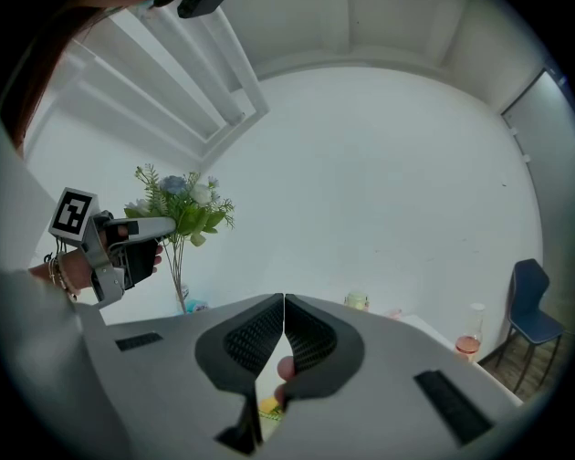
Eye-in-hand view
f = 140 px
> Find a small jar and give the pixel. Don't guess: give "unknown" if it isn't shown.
x=356, y=299
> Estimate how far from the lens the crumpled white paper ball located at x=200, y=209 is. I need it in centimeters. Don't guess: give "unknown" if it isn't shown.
unknown
